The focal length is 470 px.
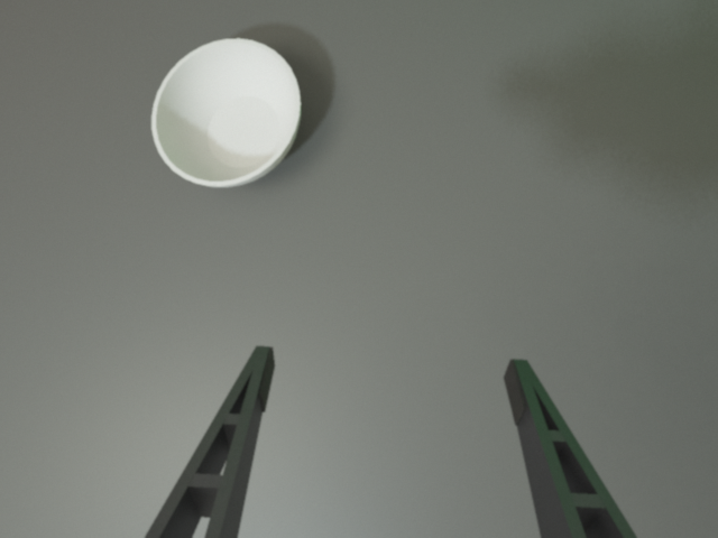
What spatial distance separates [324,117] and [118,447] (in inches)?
11.31

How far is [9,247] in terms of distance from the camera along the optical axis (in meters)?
0.381

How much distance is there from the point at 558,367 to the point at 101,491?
33.0 centimetres

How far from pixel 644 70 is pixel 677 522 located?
0.291 meters

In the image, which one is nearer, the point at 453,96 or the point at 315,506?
the point at 315,506

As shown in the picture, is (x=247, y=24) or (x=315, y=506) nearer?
(x=315, y=506)

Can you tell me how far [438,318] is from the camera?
31.8 cm

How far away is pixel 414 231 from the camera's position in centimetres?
33.0

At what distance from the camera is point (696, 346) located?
0.291 m

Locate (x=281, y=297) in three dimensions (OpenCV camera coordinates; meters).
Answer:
(-0.056, 0.021, 0.338)

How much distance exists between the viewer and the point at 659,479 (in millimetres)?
283

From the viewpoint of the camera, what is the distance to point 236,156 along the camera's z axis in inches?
14.03

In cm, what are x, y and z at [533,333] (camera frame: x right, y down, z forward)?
(11.5, 4.2, 30.7)

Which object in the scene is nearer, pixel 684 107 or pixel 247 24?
pixel 684 107

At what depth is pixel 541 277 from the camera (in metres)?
0.312

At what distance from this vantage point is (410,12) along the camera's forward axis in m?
0.356

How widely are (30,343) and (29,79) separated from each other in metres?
0.228
